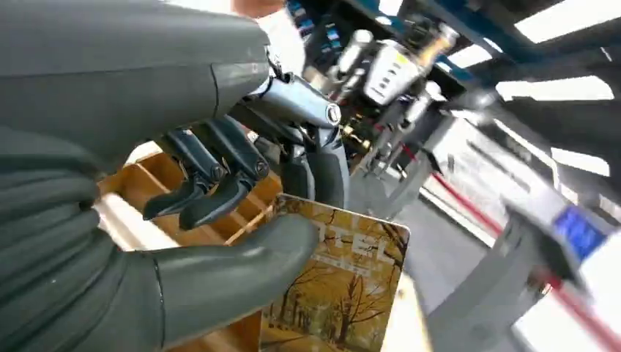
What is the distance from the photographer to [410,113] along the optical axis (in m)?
2.570
